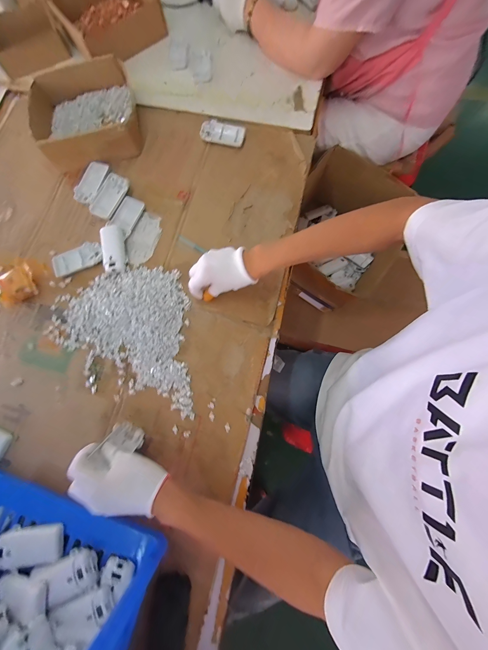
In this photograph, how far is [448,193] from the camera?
122.3 cm

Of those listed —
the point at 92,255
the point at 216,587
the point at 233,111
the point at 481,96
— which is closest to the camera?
the point at 216,587

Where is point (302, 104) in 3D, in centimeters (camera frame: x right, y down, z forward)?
(13.1, -49.3, 56.4)

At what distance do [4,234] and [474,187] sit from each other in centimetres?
183.8

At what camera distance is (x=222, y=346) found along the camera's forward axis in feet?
1.512

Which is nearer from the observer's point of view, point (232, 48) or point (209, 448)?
point (209, 448)

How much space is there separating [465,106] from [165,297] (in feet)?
5.569

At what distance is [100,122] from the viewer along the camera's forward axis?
0.572m

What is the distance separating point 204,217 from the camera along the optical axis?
51.5 cm

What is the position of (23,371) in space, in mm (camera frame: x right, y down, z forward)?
(-400, 85, 457)

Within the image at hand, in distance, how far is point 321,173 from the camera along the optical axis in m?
0.755

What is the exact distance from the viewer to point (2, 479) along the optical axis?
16.07 inches

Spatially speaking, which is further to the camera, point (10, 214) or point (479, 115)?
point (479, 115)

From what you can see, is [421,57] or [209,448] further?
[421,57]

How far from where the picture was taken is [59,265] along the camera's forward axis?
1.600ft

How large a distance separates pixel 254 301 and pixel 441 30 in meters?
0.636

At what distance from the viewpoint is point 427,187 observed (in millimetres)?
1207

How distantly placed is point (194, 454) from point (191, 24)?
38.13 inches

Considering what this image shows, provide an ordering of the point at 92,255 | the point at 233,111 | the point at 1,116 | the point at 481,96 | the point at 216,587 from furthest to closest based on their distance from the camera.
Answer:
the point at 481,96 → the point at 1,116 → the point at 233,111 → the point at 92,255 → the point at 216,587

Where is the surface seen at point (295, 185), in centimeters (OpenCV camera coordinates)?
(10.9, -29.5, 53.5)

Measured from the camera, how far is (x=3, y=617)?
1.055 feet

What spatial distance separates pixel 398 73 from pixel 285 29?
0.260 meters

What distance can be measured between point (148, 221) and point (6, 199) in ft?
1.046
